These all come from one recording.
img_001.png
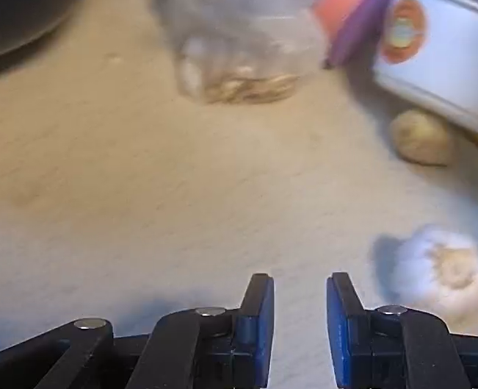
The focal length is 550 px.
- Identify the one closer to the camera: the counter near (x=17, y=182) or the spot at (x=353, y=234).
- It's the counter near (x=17, y=182).
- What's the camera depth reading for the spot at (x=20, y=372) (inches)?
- Somewhere near 3.3 inches.
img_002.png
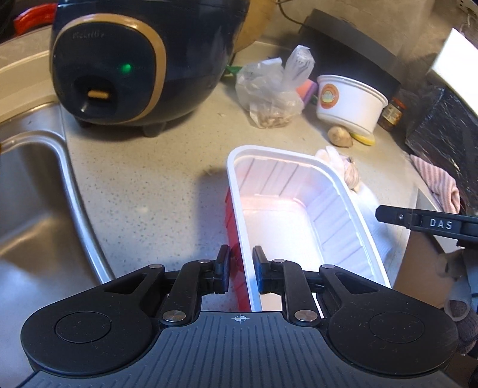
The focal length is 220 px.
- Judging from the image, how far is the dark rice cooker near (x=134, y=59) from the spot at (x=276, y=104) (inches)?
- That's roughly 8.7 inches.
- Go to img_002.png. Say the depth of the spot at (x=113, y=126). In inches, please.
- The camera is 9.0 inches from the spot at (x=113, y=126).
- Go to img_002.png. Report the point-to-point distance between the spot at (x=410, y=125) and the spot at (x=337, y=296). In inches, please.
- roughly 28.4 inches
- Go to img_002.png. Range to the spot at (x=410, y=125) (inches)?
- Approximately 20.4 inches.
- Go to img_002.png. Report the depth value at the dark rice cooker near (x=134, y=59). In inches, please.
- 5.2 inches from the camera.
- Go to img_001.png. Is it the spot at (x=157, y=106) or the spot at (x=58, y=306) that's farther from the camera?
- Looks like the spot at (x=157, y=106).
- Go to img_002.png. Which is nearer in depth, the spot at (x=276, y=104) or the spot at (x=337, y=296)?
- That would be the spot at (x=337, y=296).
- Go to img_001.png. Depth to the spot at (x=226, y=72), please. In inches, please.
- It's about 12.7 inches away.
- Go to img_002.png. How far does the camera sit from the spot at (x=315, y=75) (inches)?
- It's about 19.6 inches away.
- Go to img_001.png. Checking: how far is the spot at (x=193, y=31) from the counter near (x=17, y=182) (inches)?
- That's roughly 6.2 inches.
